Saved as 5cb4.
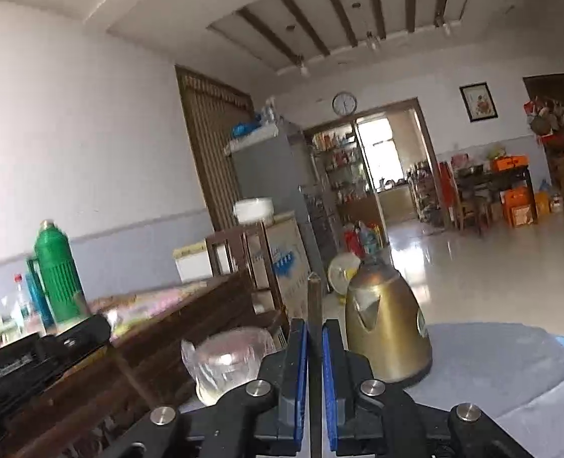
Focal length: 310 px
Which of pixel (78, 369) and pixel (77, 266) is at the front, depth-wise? pixel (78, 369)
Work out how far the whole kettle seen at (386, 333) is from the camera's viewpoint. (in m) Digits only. 0.46
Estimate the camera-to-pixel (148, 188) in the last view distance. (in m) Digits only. 2.07
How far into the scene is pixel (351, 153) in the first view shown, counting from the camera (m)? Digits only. 4.64
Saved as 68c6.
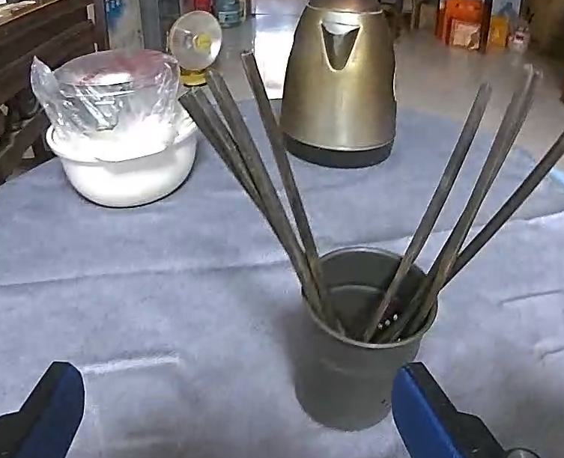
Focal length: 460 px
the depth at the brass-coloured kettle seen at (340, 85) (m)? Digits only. 0.53
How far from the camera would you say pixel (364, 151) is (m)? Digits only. 0.58
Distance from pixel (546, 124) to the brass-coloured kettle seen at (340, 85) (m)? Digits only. 2.56
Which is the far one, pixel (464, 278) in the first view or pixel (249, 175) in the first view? pixel (249, 175) in the first view
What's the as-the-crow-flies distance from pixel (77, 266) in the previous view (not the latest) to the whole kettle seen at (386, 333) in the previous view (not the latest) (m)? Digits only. 1.59
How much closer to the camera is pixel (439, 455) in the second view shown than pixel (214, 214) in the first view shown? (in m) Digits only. 2.67
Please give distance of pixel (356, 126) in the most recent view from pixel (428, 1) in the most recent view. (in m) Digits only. 4.30
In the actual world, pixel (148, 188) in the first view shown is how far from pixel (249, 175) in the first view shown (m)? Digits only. 1.26
